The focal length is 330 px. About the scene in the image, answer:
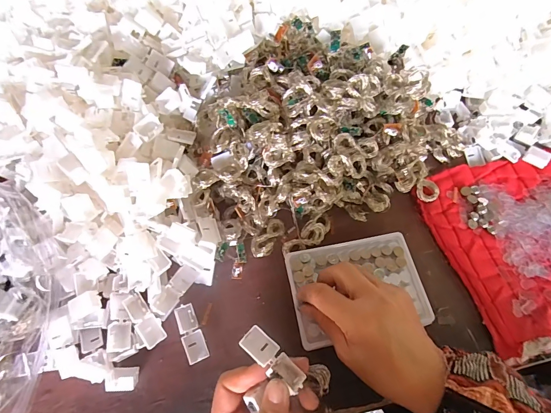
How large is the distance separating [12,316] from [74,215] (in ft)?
0.32

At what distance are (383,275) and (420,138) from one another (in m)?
0.16

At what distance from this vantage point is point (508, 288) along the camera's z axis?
346 millimetres

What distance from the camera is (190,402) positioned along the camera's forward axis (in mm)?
308

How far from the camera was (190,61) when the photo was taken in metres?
0.37

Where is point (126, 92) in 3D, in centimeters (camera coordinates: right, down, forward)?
(-15.1, -11.6, 33.4)

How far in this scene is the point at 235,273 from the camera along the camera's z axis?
350 mm

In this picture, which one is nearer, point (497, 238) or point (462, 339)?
point (462, 339)

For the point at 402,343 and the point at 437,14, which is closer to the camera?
the point at 402,343

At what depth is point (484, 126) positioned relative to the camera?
425mm

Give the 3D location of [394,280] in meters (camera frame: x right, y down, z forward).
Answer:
(0.122, 0.076, 0.336)

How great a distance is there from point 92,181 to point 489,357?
37.9 centimetres

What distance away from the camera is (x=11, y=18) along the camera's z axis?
1.254ft

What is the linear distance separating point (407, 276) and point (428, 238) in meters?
0.06

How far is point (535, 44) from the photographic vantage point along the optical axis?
430 millimetres

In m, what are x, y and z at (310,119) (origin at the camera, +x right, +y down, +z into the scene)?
(0.037, -0.091, 0.344)

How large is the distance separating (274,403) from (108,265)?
0.21 metres

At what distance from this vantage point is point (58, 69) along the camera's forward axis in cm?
31.8

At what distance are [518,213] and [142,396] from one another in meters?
0.45

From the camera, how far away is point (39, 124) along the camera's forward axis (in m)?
0.33

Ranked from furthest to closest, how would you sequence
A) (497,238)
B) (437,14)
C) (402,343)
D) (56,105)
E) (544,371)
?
(544,371)
(437,14)
(497,238)
(56,105)
(402,343)

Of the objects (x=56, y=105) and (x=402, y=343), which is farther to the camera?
(x=56, y=105)

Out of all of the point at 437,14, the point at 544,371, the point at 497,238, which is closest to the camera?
the point at 497,238
